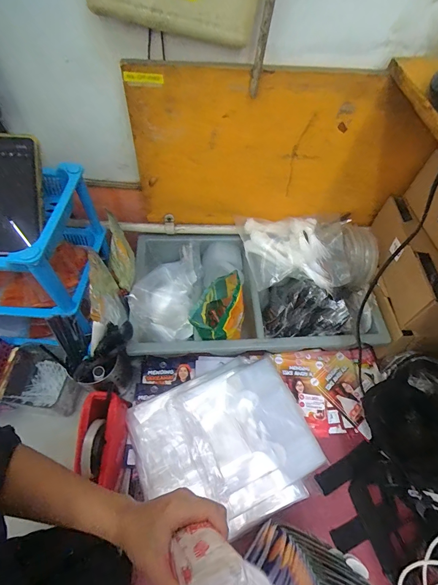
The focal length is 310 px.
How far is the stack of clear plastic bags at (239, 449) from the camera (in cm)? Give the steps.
Endpoints: (143, 498), (304, 417)
Actual span: about 30.9 cm
Apparent span = sqrt((304 - 143)^2 + (498 - 417)^2) = 180 px
Distance from the camera = focal length * actual span / apparent span = 310 * 30.9 / 180 = 53.2 cm
